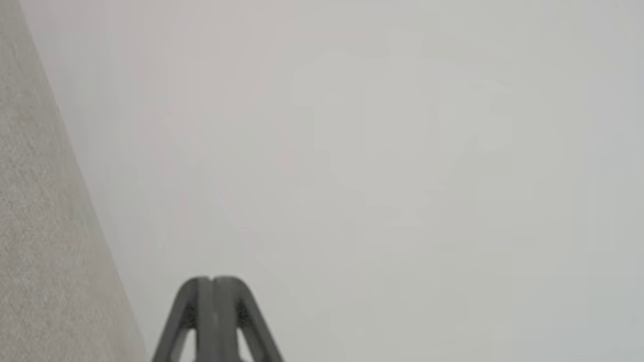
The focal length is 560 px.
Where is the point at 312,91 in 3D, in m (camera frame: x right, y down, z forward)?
(-0.012, -0.093, 0.595)

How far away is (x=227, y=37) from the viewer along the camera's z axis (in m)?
0.561

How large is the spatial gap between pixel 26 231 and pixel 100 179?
341 millimetres

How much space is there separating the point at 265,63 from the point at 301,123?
7.6cm

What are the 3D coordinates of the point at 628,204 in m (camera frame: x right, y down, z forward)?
(0.321, 0.025, 0.665)

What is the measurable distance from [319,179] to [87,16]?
0.299 metres

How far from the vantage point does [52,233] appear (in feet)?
1.095

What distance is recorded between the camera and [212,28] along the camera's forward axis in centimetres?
55.5

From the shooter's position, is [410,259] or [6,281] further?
[410,259]

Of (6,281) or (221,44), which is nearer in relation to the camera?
(6,281)

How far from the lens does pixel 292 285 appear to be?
72.3 cm

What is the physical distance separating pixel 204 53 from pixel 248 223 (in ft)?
0.693

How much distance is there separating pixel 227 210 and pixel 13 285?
15.49 inches

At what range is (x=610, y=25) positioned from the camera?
0.566 metres

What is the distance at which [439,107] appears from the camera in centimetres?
60.6

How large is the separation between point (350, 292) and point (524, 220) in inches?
8.50

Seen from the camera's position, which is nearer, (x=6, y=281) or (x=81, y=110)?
(x=6, y=281)

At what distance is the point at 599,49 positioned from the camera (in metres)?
0.577

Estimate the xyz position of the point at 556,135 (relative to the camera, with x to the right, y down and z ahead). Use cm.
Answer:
(23.1, -4.5, 62.3)

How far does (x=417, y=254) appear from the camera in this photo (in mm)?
690

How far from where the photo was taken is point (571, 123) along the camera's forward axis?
2.020 ft
